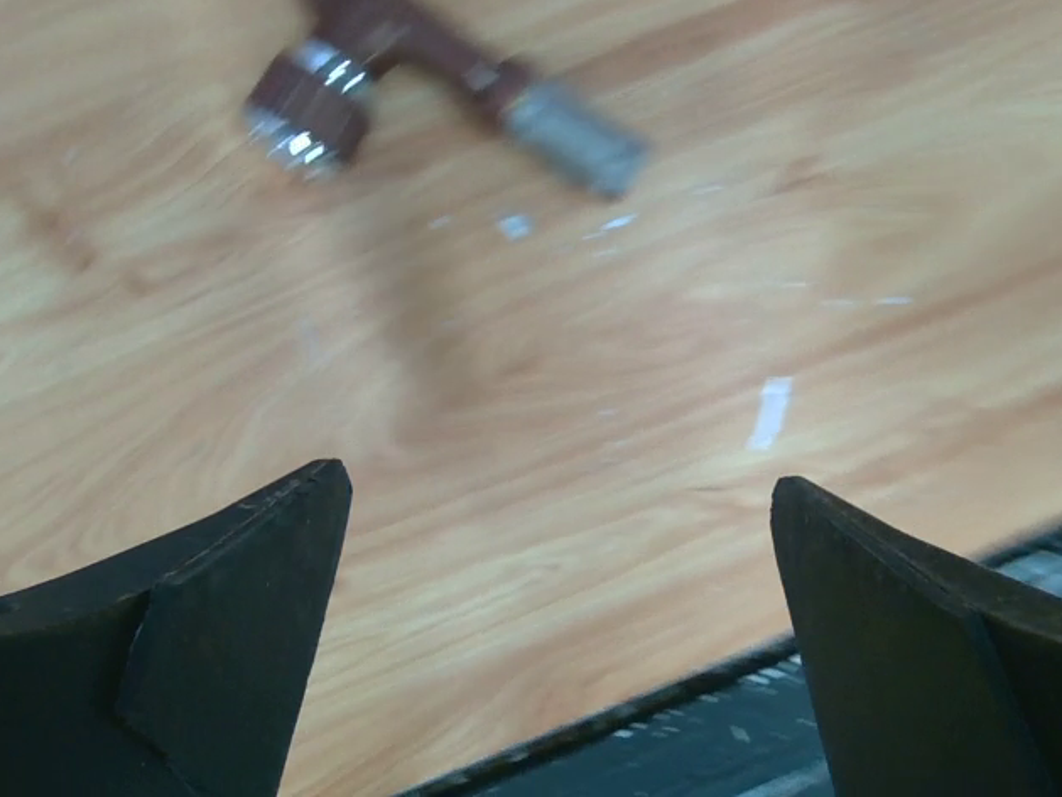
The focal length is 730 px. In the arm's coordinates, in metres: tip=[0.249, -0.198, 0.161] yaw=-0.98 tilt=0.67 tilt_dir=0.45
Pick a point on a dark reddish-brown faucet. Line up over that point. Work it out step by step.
Dark reddish-brown faucet: pixel (377, 32)
Spot straight below the gripper: (523, 364)
Gap right in the image ≈ -0.051 m
Gap up in the image ≈ 0.117 m
Image right, in the arm's axes = (cos(yaw), sin(yaw)) = (cos(-0.98), sin(-0.98)) = (0.557, -0.830)
Image up, in the arm's axes = (-sin(yaw), cos(yaw)) = (0.830, 0.557)
Move = gap right · image right + gap up · image up = -0.051 · (0.557, -0.830) + 0.117 · (0.830, 0.557) = (0.069, 0.107) m
New position = tip + move = (0.249, -0.198) + (0.069, 0.107) = (0.318, -0.091) m
Length of the move = √(0.069² + 0.107²) = 0.127 m
Lined up before moving (within 0.02 m)? 0.127 ≥ 0.02, so no
